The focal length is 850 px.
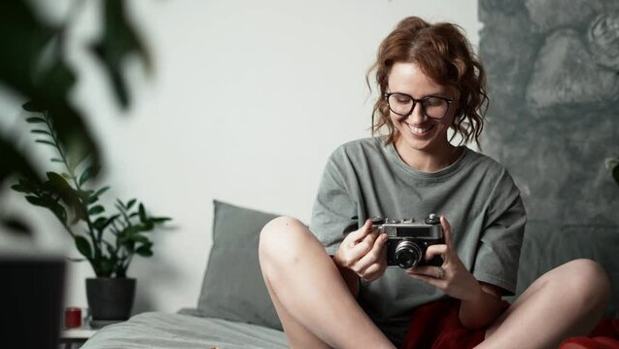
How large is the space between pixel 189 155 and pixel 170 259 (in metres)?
0.36

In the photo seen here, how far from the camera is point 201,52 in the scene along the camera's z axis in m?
2.90

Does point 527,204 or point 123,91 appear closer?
point 123,91

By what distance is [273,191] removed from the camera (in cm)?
288

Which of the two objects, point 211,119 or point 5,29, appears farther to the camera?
point 211,119

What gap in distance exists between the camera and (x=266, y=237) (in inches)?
63.4

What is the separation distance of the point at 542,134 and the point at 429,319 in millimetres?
1175

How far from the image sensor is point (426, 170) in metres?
1.91

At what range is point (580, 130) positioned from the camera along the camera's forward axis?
2.72m

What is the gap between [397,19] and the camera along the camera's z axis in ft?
9.27

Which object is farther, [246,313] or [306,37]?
[306,37]

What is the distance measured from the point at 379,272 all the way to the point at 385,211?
0.32 m

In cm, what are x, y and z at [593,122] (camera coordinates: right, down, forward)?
(90, -17, 271)

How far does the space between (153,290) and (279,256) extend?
143 cm

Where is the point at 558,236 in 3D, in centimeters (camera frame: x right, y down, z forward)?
(71, 18, 244)

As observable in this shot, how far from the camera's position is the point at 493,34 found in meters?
2.76

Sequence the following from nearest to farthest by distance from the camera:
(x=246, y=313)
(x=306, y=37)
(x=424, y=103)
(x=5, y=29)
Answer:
(x=5, y=29) < (x=424, y=103) < (x=246, y=313) < (x=306, y=37)

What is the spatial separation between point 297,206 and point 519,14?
3.14 feet

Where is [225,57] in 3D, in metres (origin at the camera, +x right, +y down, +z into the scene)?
(-0.28, -0.40, 2.89)

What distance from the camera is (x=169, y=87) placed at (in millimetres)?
2900

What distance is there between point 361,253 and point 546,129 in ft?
4.52

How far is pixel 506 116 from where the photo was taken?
275 cm

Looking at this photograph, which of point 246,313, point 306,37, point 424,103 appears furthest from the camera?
point 306,37
